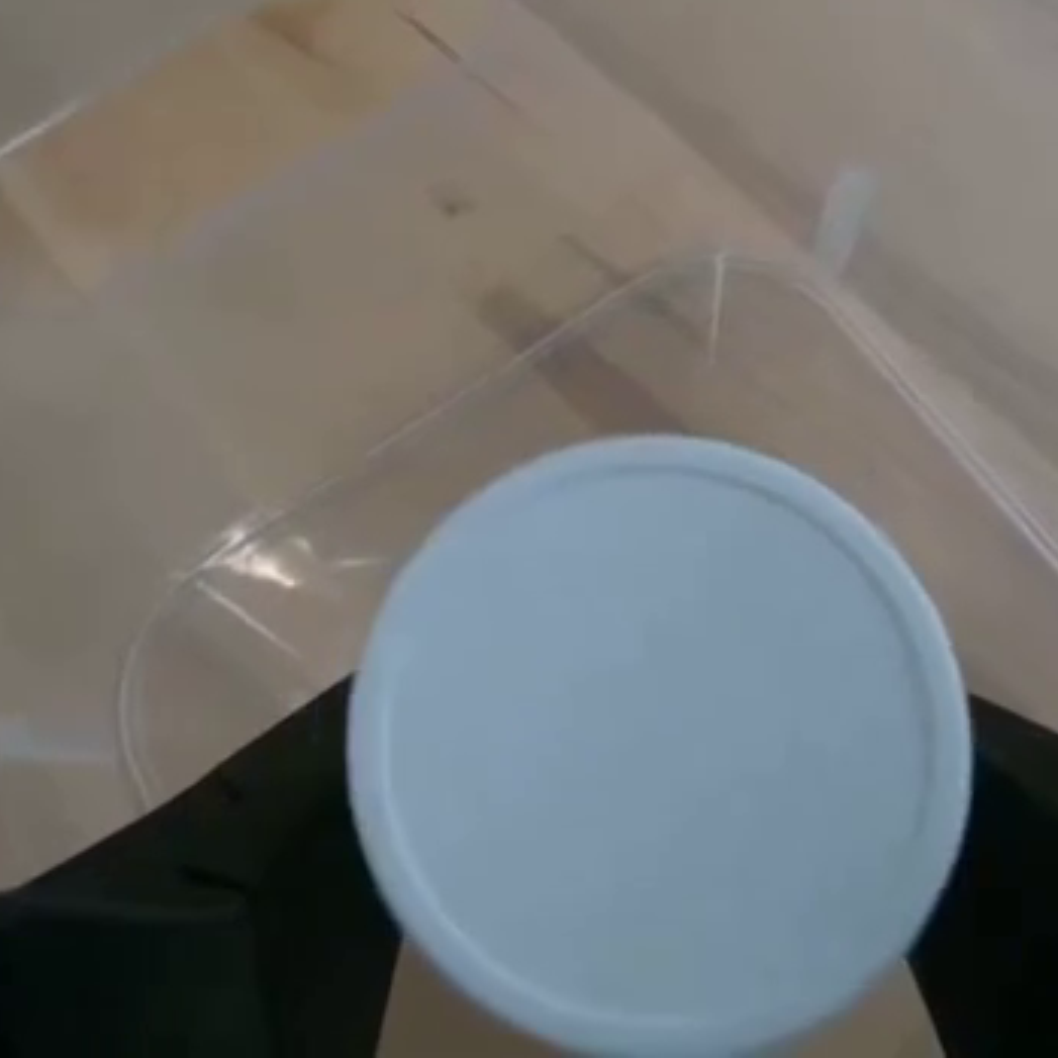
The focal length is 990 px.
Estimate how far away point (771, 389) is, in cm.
14.2
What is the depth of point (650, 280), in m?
0.149
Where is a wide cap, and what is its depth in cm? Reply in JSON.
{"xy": [474, 874], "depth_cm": 6.6}
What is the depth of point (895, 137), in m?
0.152
